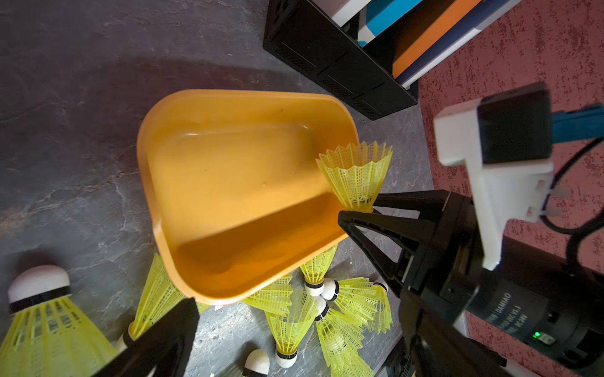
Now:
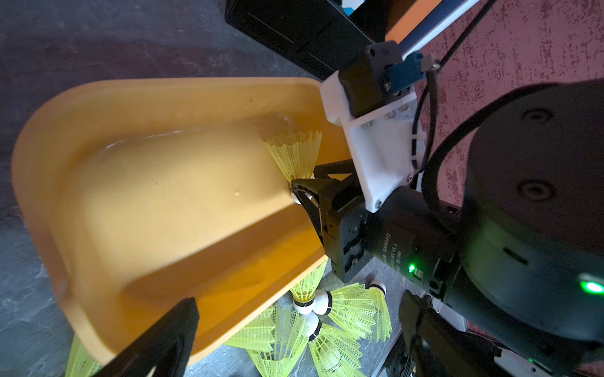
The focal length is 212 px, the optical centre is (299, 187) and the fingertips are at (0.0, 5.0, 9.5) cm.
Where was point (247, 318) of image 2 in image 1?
[270, 279]
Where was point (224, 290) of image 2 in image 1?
[251, 261]
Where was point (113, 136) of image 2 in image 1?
[183, 130]
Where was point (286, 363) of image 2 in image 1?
[299, 327]
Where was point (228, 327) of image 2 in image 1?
[254, 284]
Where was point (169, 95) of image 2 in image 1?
[228, 101]
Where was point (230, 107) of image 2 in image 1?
[265, 114]
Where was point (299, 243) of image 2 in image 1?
[312, 232]
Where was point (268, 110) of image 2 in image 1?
[293, 118]
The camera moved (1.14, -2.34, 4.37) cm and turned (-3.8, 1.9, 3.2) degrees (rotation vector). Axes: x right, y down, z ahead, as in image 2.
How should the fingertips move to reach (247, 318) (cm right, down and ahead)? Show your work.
Same point in image 1: (270, 279)
Lens distortion: small
Corrected for the turn = (270, 279) rotated by (3.8, -1.9, -3.2) degrees = (268, 265)
Shift in y = 265 − 318 = -53 px
Pixels from centre = 265 − 187 = 78 px
Depth = (focal length × move down − pixels from centre × move ahead) / shift = (212 × (-2.34) − 78 × 4.37) / (-53) = (-496.08 − 340.86) / (-53) = -836.94 / (-53) = 15.8 cm
Right of the camera ≈ -3.8 cm
Down from the camera ≈ 9.1 cm
From the fingertips = (right, down, depth) − fingertips = (-3.8, 9.1, 15.8) − (0.0, 5.0, 9.5) = (-3.8, 4.1, 6.3) cm
Between the fingers? no
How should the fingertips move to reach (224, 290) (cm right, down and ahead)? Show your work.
Same point in image 1: (251, 261)
Lens distortion: small
Corrected for the turn = (251, 261) rotated by (3.8, -1.9, -3.2) degrees = (248, 249)
Shift in y = 249 − 290 = -41 px
Pixels from centre = 249 − 187 = 62 px
Depth = (focal length × move down − pixels from centre × move ahead) / shift = (212 × (-2.34) − 62 × 4.37) / (-41) = (-496.08 − 270.94) / (-41) = -767.02 / (-41) = 18.7 cm
Right of the camera ≈ -6.6 cm
Down from the camera ≈ 8.6 cm
From the fingertips = (right, down, depth) − fingertips = (-6.6, 8.6, 18.7) − (0.0, 5.0, 9.5) = (-6.6, 3.6, 9.2) cm
Between the fingers? no
